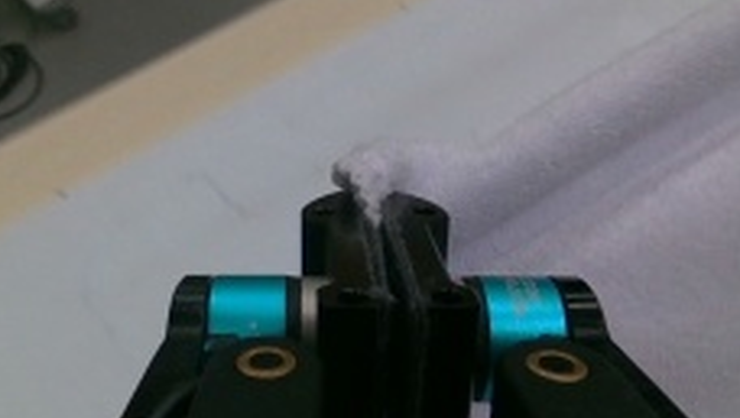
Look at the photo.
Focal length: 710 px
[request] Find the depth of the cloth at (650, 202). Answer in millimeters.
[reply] 254mm
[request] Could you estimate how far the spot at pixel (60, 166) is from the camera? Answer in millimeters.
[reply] 324mm
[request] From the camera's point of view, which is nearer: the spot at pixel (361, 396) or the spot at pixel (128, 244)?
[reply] The spot at pixel (361, 396)
